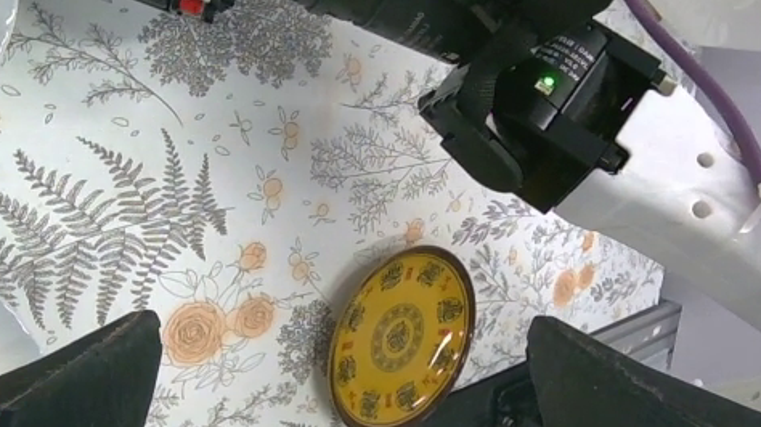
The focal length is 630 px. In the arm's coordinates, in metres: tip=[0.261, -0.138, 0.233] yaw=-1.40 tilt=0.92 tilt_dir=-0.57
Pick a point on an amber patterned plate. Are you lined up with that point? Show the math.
Amber patterned plate: at (402, 339)
Where the gripper would land, going straight down: (54, 204)
Error right in the image ≈ 0.241 m
Error up in the image ≈ -0.132 m
Image right, in the arm's axes = (cos(yaw), sin(yaw)) = (cos(-1.40), sin(-1.40)) = (0.170, -0.985)
Image up, in the arm's axes = (-sin(yaw), cos(yaw)) = (0.985, 0.170)
Move = error right * image right + error up * image up = 0.241 * (0.170, -0.985) + (-0.132) * (0.985, 0.170) = (-0.089, -0.260) m
Goal = tip + move = (0.261, -0.138) + (-0.089, -0.260) = (0.172, -0.398) m
Length of the move = sqrt((-0.089)^2 + (-0.260)^2) = 0.275 m
Lined up (within 0.02 m)? 0.275 >= 0.02, so no
